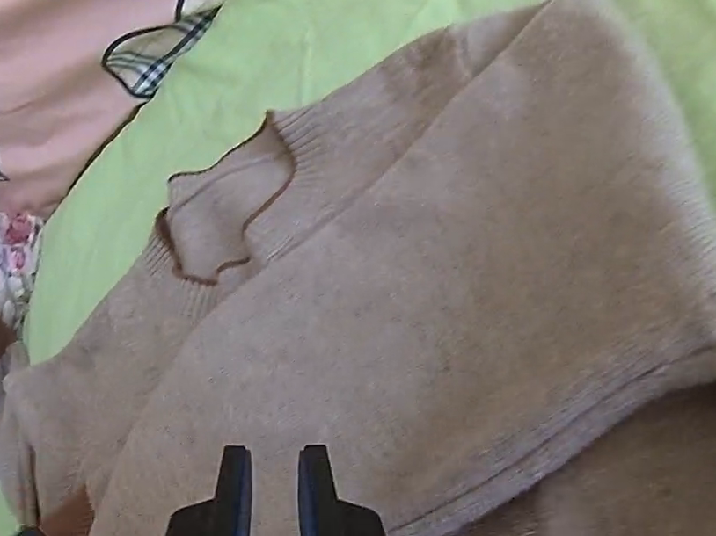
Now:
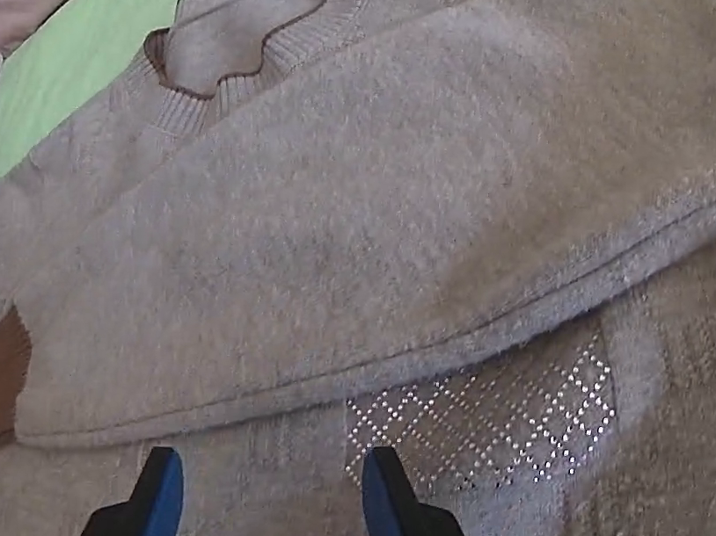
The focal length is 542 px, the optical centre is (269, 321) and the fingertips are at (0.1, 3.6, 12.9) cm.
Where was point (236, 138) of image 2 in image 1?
[226, 331]
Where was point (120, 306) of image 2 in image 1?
[158, 490]
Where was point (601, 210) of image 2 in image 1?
[518, 392]
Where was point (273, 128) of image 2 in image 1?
[256, 320]
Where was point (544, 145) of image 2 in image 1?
[475, 314]
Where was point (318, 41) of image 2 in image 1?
[291, 225]
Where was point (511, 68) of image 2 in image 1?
[450, 238]
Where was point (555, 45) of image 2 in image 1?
[486, 192]
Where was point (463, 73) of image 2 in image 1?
[411, 250]
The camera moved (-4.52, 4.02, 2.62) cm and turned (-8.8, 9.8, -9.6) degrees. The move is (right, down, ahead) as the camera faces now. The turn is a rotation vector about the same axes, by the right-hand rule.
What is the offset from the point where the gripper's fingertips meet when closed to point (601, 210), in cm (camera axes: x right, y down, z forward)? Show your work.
In image 1: (518, 392)
Lens distortion: too large to triangulate
Depth by eye ≈ 12.3 cm
Right of the camera ≈ 8.9 cm
Down from the camera ≈ -3.0 cm
From the fingertips = (right, down, depth) - fingertips = (8.9, -3.0, 12.3) - (0.1, 3.6, 12.9) = (8.8, -6.6, -0.6) cm
Would the fingertips close on that exact spot? no
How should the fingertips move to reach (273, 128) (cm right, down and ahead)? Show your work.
In image 1: (256, 320)
Lens distortion: small
Without the rotation = (256, 320) rotated by (8.8, -9.8, 9.6) degrees = (169, 225)
Shift in x = 169 - 273 = -104 px
Pixels from centre = 169 - 269 = -100 px
Depth = (focal length * move right - pixels from centre * move ahead) / shift = (542 * (-4.52) - (-100) * 2.62) / (-104) = (-2449.84 - (-262)) / (-104) = -2187.84 / (-104) = 21.0 cm
Right of the camera ≈ 0.1 cm
Down from the camera ≈ -7.9 cm
From the fingertips = (right, down, depth) - fingertips = (0.1, -7.9, 21.0) - (0.1, 3.6, 12.9) = (0.0, -11.5, 8.1) cm
Would the fingertips close on that exact spot? no
